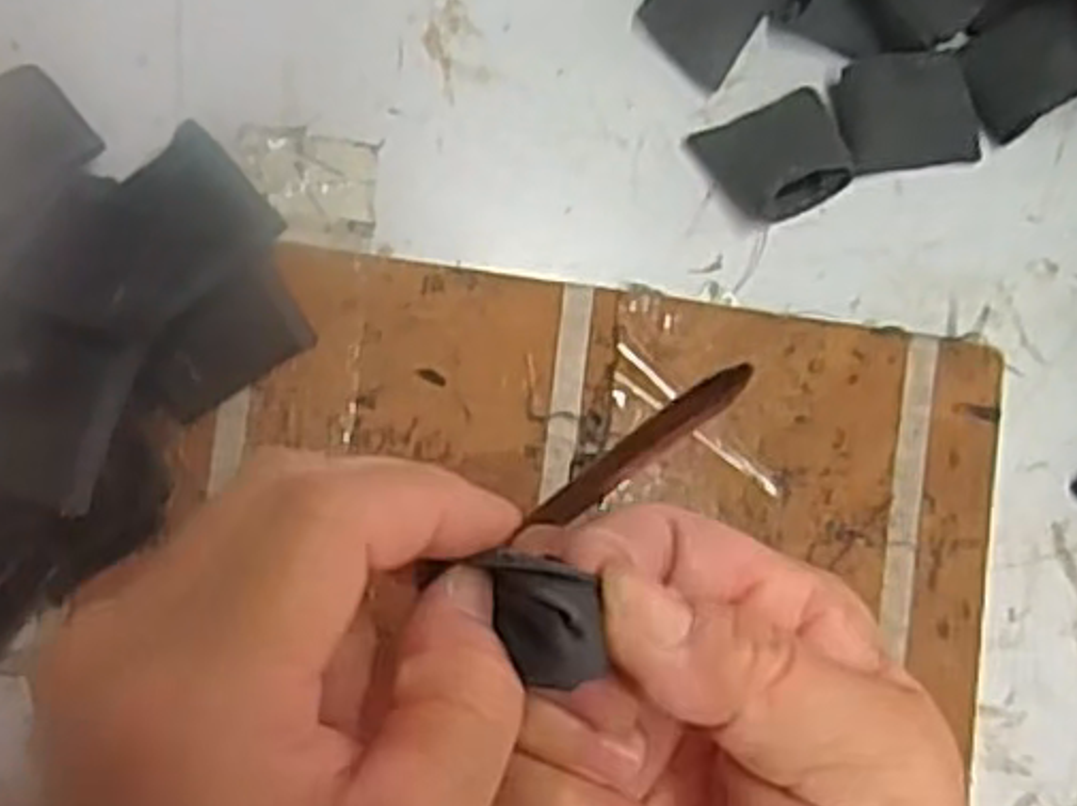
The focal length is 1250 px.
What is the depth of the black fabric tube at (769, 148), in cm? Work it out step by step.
Endpoints: (712, 187), (839, 132)
Actual size ~ 4.3 cm
Size in pixels = sqrt((839 - 712)**2 + (187 - 132)**2) = 138 px
Depth = focal length * actual size / size in pixels = 1250 * 4.3 / 138 = 38.9 cm
